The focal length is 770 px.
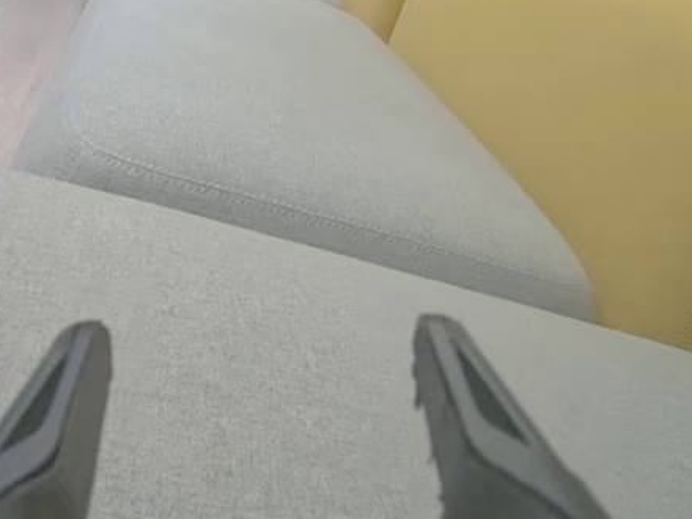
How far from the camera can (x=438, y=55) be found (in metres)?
1.40

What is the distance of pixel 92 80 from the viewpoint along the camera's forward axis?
71.1 cm

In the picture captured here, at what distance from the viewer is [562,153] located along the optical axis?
3.190ft

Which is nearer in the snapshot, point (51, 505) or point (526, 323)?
point (51, 505)

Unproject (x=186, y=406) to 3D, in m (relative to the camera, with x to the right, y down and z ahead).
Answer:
(-0.063, 0.058, 0.297)

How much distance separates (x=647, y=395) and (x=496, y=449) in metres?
0.43

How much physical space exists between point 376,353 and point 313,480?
10.9 cm

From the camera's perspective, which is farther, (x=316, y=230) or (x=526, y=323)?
(x=316, y=230)

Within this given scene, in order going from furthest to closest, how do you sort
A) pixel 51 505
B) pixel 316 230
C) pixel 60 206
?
pixel 316 230, pixel 60 206, pixel 51 505

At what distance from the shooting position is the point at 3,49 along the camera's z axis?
5.520 feet

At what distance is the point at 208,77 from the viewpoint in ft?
2.51

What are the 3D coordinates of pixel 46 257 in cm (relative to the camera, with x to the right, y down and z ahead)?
(-14.3, -0.1, 35.6)

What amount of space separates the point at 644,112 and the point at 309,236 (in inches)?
16.60

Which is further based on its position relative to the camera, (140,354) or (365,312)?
(365,312)

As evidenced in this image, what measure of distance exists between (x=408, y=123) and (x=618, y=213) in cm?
24.6

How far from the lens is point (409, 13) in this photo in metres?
1.59

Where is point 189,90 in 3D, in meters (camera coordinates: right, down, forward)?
(-0.149, -0.161, 0.726)

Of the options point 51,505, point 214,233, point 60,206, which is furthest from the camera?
point 214,233

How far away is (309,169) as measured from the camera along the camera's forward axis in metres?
0.69

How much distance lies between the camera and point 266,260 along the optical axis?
0.45 metres

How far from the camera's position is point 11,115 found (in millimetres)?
1393

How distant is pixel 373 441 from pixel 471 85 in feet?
3.30

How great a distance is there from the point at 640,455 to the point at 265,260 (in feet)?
0.73
